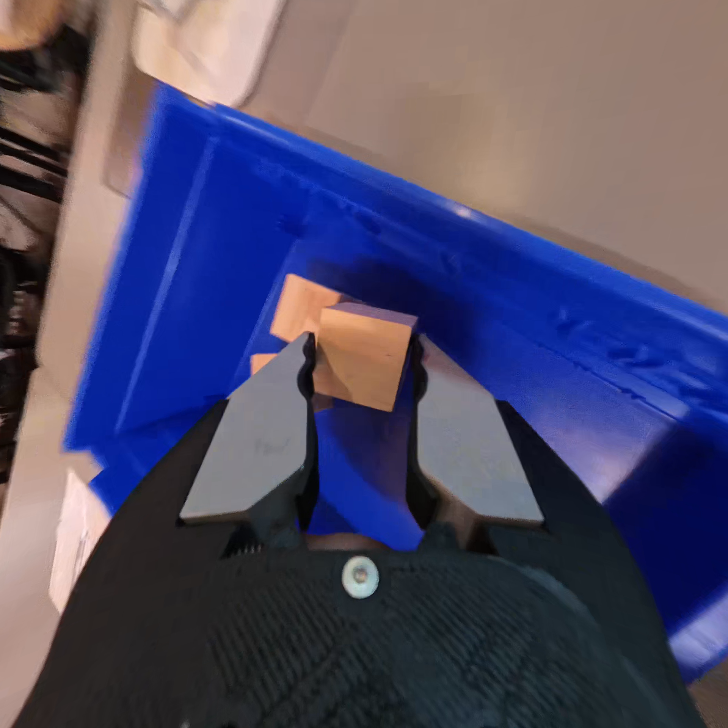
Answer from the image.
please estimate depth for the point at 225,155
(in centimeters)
16.2 centimeters

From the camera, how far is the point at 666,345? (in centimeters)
8.0 centimeters

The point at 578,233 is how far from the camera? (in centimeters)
15.6 centimeters

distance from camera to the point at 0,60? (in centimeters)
105.0 centimeters

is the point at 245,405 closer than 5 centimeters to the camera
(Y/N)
N

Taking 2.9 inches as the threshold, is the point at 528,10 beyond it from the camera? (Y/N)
Y

